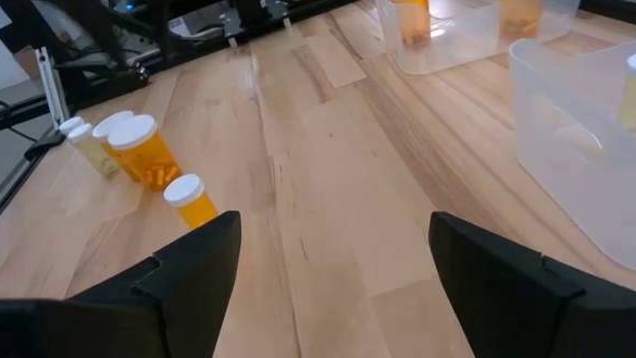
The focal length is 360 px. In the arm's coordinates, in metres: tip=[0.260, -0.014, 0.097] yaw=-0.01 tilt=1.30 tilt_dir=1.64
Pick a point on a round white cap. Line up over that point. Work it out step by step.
Round white cap: pixel (184, 190)
Spot straight below the gripper: below the picture
Error right in the picture ≈ -0.112 m
Error up in the picture ≈ 0.105 m
Picture right, in the arm's axes = (cos(yaw), sin(yaw)) = (cos(-0.01), sin(-0.01)) = (1.000, -0.010)
Picture up, in the arm's axes = (-sin(yaw), cos(yaw)) = (0.010, 1.000)
Move = error right * picture right + error up * picture up = -0.112 * (1.000, -0.010) + 0.105 * (0.010, 1.000) = (-0.111, 0.106) m
Target = tip + move = (0.260, -0.014) + (-0.111, 0.106) = (0.149, 0.092) m
Length of the move = sqrt((-0.111)^2 + 0.106^2) = 0.153 m
Lined up to begin with (within 0.02 m)? 0.153 >= 0.02, so no
